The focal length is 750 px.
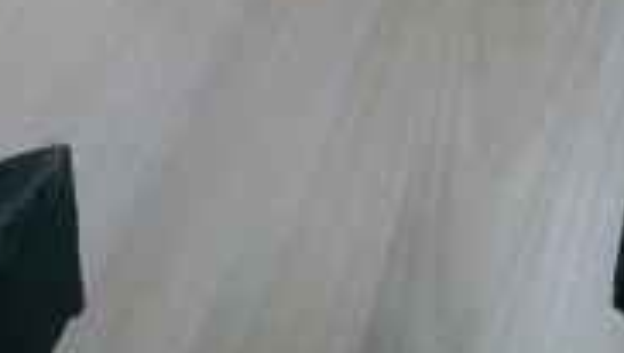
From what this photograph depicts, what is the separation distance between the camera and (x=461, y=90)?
17.6cm

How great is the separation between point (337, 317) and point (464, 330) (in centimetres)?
2.5

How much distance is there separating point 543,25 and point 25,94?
126mm

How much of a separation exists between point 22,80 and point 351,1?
81 mm

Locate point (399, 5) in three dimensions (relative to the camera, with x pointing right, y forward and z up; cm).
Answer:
(2.2, 18.6, 4.3)

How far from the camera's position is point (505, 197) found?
163mm

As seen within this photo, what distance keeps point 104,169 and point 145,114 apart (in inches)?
0.62

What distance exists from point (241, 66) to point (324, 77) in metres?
0.02

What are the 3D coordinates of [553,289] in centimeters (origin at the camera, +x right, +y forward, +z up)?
(4.9, 15.5, -2.3)

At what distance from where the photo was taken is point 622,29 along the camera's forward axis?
0.19 metres

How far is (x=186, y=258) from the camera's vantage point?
0.484ft

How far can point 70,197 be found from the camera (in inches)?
3.63

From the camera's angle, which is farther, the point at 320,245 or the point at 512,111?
the point at 512,111

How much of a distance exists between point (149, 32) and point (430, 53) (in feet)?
0.22

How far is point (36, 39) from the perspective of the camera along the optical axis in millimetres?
168

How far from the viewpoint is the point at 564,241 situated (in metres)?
0.16

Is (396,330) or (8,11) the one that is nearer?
(396,330)

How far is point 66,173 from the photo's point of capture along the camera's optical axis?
0.09m

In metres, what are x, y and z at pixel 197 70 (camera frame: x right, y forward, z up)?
(-0.026, 0.169, 0.024)

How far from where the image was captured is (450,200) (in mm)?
161
